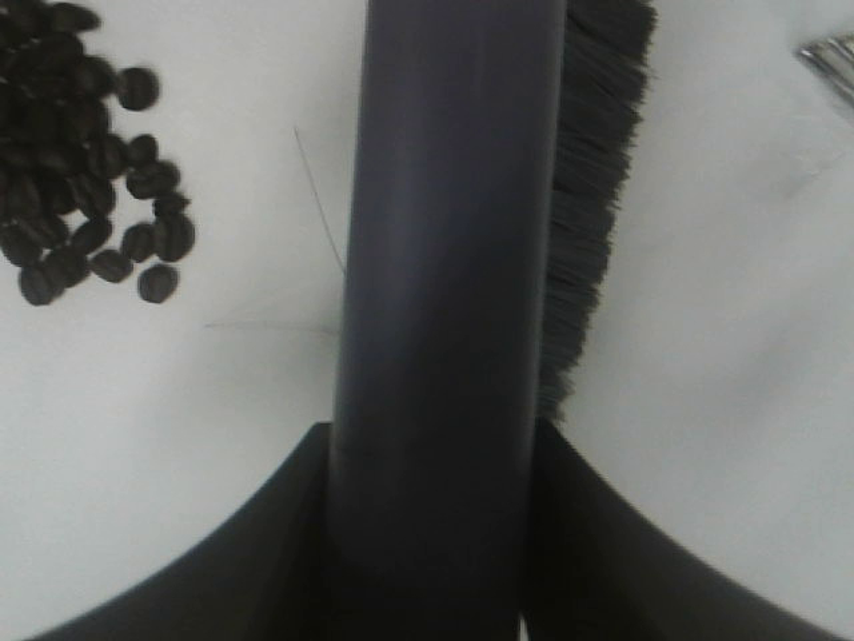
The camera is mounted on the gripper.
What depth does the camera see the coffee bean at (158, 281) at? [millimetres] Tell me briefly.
Looks like 160 millimeters.
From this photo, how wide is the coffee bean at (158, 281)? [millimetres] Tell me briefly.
About 10 millimeters, judging by the image.
